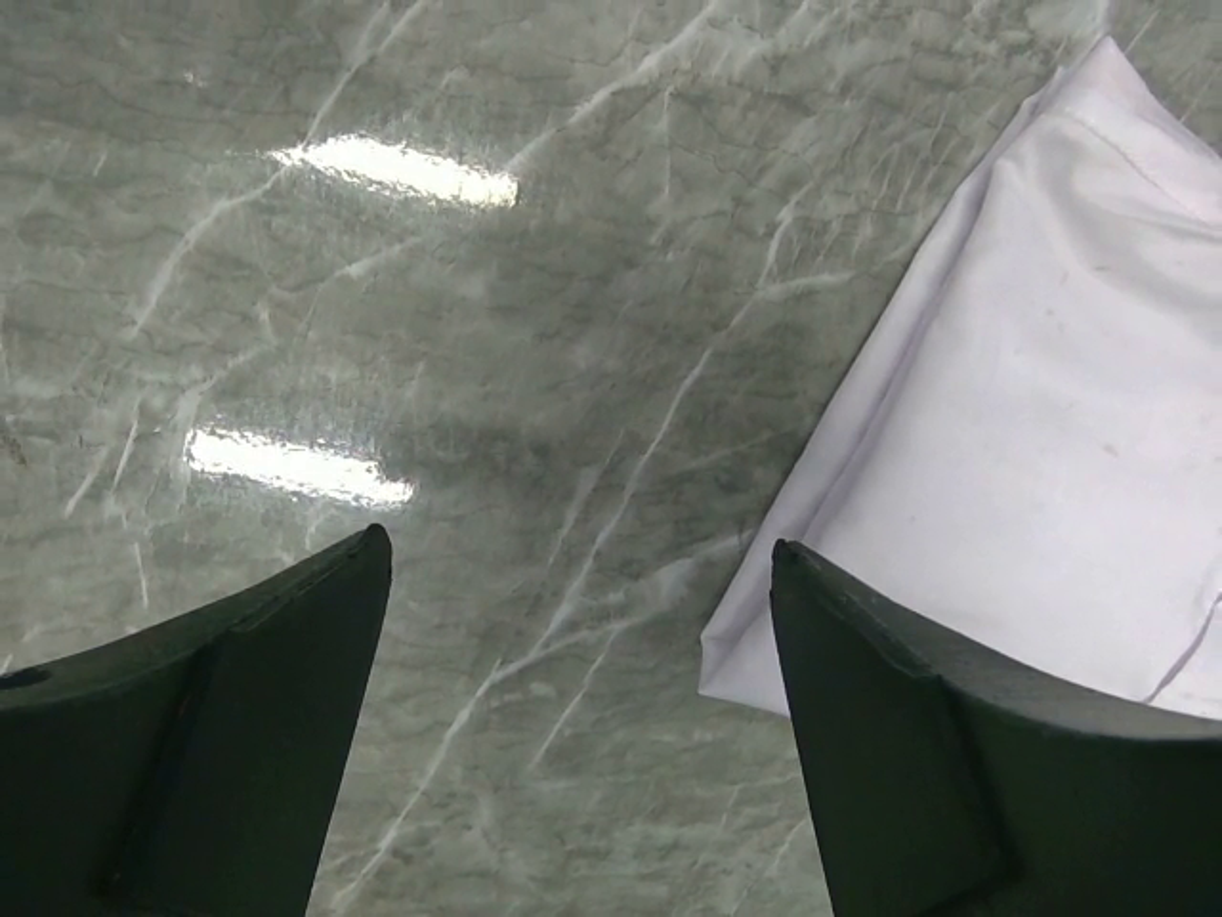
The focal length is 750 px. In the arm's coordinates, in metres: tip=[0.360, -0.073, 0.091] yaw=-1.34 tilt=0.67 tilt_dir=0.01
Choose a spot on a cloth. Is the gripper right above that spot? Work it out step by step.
Cloth: at (1007, 469)
Where the gripper would land: (545, 462)
Gap right in the image ≈ 0.133 m
Gap up in the image ≈ 0.002 m
Image right, in the arm's axes = (cos(yaw), sin(yaw)) = (cos(-1.34), sin(-1.34)) = (0.229, -0.973)
Image up, in the arm's axes = (-sin(yaw), cos(yaw)) = (0.973, 0.229)
Move = gap right · image right + gap up · image up = 0.133 · (0.229, -0.973) + 0.002 · (0.973, 0.229) = (0.032, -0.129) m
New position = tip + move = (0.360, -0.073) + (0.032, -0.129) = (0.392, -0.202) m
Distance to move = √(0.032² + (-0.129)²) = 0.133 m
Lined up (within 0.02 m)? 0.133 ≥ 0.02, so no
